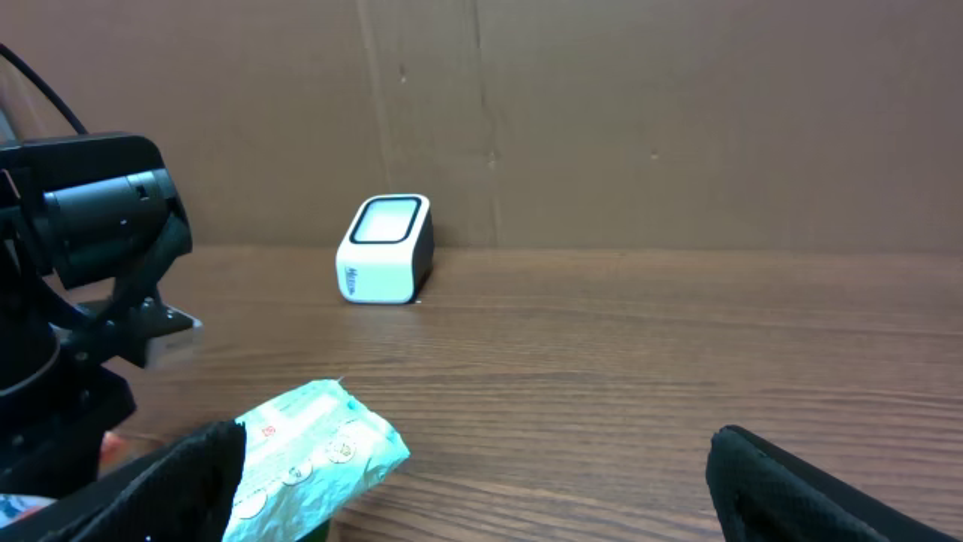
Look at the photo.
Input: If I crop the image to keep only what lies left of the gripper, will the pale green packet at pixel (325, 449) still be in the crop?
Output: yes
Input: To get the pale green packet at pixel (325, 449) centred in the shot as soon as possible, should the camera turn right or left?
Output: left
